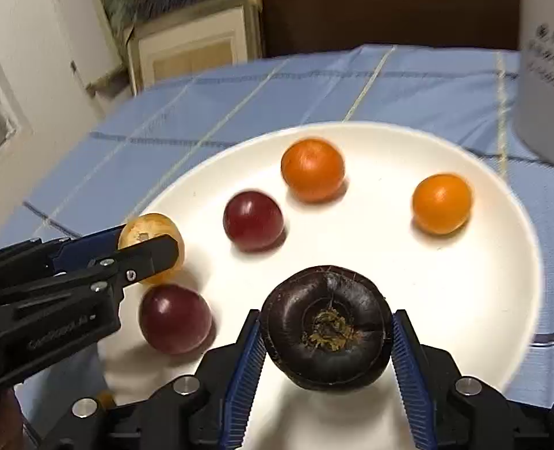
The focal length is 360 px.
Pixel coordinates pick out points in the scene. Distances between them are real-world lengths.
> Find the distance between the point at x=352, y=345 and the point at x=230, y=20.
1178 millimetres.
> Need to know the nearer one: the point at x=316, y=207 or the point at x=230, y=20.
The point at x=316, y=207.
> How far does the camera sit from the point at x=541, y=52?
184 millimetres.
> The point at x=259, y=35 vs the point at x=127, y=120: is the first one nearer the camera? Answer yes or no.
No.
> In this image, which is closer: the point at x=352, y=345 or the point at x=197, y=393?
The point at x=197, y=393.
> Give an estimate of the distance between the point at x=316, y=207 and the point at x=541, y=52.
211 millimetres.
